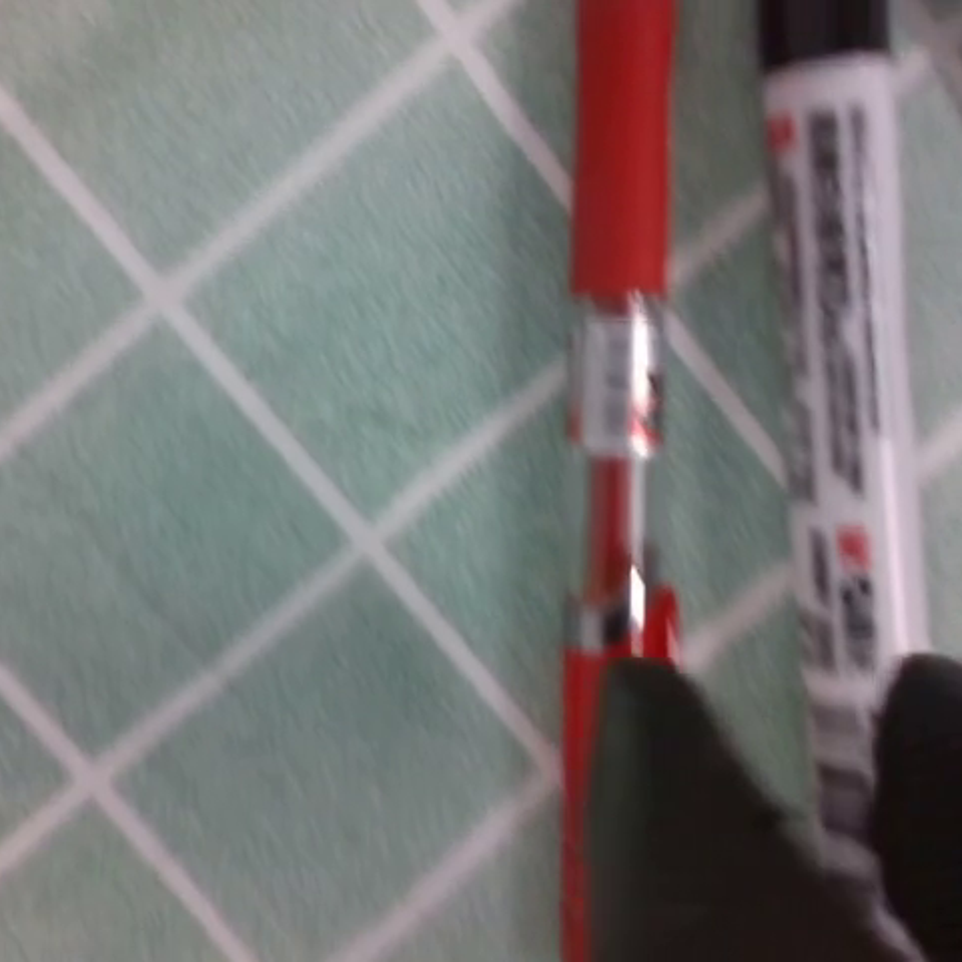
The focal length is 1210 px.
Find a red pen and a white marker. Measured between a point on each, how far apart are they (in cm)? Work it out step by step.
Red pen: pixel (618, 201), depth ≈ 14.5 cm
White marker: pixel (838, 381), depth ≈ 14.7 cm
Difference in the image plane ≈ 3.4 cm
Depth difference = 14.7 - 14.5 = 0.2 cm
Total distance = √(difference in the image plane² + depth difference²) = √(3.4² + 0.2²) = 3.4 cm
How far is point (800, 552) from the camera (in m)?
0.157
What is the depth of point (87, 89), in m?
0.148
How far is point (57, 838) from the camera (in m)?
0.157
